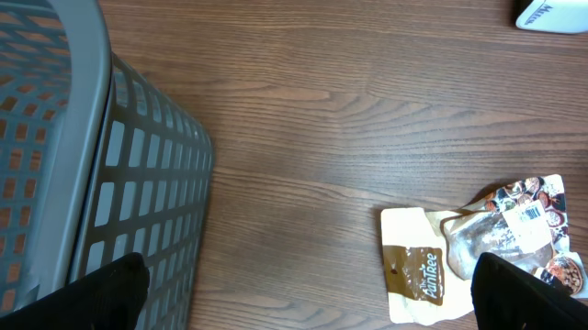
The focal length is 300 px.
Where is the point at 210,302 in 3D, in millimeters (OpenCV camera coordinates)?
(-116, 189, 409)

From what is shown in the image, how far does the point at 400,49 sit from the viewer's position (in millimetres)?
395

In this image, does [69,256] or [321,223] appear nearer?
[69,256]

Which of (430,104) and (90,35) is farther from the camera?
(430,104)

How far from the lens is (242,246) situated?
1.334 feet

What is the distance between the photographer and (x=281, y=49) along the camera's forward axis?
413mm

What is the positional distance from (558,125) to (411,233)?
236mm

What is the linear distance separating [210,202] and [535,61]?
462 mm

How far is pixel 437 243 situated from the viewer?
334 millimetres

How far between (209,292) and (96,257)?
0.268 meters

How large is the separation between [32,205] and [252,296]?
1.045 feet

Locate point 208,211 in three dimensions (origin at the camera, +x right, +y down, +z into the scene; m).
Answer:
(-0.121, 0.063, 0.414)

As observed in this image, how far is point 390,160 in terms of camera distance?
0.389 m

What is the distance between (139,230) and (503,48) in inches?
18.18

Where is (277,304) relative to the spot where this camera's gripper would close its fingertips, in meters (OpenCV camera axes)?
(-0.023, 0.152, 0.303)

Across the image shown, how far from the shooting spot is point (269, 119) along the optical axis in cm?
41.0

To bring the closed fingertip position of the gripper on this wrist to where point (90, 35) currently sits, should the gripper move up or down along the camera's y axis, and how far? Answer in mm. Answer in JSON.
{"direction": "up", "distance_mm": 95}

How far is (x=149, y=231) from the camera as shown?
0.766 feet

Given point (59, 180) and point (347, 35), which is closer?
point (59, 180)

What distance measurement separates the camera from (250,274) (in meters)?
0.404

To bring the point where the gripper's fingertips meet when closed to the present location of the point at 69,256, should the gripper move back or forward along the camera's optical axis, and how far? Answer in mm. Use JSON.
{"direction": "forward", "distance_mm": 41}

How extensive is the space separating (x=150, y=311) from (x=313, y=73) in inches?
13.00

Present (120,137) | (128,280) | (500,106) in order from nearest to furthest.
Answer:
1. (128,280)
2. (120,137)
3. (500,106)

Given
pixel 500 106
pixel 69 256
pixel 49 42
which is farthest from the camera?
pixel 500 106

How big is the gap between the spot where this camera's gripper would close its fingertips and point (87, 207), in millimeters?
118

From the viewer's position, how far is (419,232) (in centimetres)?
33.8

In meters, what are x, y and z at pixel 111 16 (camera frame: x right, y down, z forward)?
(-0.276, -0.225, 0.444)
